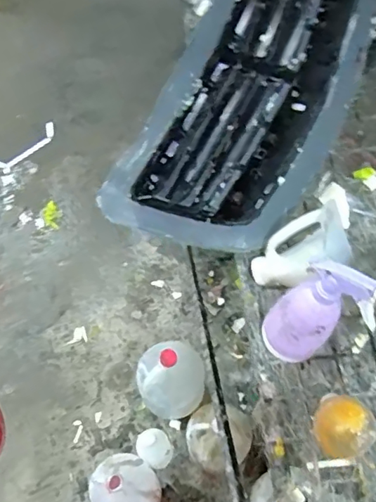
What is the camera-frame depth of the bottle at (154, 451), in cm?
129.6
